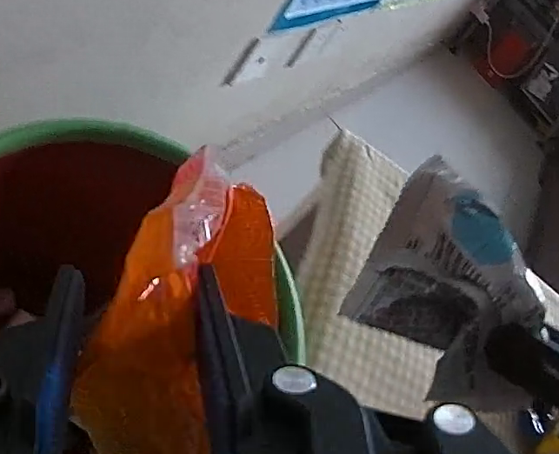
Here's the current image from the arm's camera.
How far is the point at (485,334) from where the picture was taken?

7.2 inches.

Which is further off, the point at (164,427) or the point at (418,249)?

The point at (418,249).

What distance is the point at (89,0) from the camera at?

14.2 inches.

